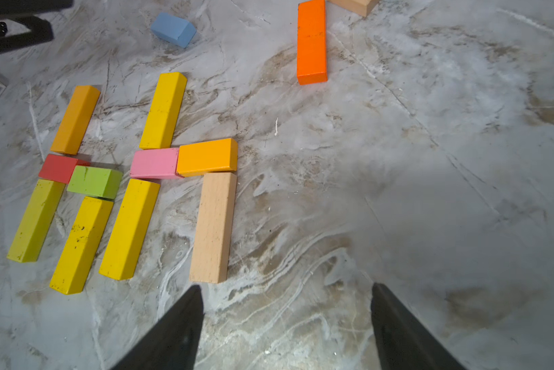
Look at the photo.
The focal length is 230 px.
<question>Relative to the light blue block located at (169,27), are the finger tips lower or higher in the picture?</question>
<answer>Lower</answer>
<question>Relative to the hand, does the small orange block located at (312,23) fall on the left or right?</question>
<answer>Right</answer>
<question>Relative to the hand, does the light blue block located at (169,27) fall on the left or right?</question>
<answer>Left</answer>
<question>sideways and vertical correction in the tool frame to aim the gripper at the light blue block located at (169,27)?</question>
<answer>0.158 meters to the left, 0.105 meters up</answer>
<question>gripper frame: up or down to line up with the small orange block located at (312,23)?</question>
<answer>Up</answer>
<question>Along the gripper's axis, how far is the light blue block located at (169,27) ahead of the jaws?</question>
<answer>About 0.277 meters</answer>
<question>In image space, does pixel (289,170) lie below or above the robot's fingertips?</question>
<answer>Above</answer>
